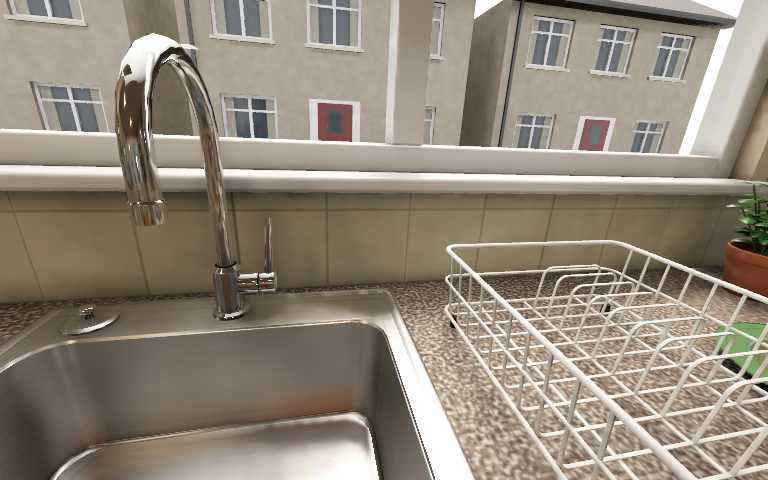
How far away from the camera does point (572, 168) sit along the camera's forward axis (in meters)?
0.674

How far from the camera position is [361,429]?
1.694ft

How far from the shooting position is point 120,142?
0.786ft

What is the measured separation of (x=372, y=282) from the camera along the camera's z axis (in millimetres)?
624

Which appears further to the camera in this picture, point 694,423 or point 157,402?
point 157,402

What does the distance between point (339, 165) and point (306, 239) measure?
0.145 metres

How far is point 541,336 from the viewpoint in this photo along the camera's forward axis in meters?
0.278

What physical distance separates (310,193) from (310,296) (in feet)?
0.591

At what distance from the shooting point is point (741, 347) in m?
0.457

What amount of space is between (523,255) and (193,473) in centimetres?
66.7

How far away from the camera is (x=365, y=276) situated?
617 millimetres

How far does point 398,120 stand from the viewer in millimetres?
573

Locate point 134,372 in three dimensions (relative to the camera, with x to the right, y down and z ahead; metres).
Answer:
(-0.355, 0.188, 0.456)

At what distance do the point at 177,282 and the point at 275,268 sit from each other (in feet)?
0.533

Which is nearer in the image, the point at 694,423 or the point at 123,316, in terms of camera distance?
the point at 694,423

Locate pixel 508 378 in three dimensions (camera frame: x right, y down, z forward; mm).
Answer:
(156, 174, 402)

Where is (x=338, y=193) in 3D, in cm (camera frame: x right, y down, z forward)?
(-7.8, -8.0, 55.3)

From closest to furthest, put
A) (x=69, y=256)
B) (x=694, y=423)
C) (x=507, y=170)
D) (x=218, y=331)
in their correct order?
1. (x=694, y=423)
2. (x=218, y=331)
3. (x=69, y=256)
4. (x=507, y=170)

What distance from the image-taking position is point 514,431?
1.087 feet

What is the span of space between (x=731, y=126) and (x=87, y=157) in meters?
1.268

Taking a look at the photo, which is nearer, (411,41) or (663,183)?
(411,41)

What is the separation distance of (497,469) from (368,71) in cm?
910.0

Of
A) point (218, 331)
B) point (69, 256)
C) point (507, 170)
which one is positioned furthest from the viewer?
point (507, 170)
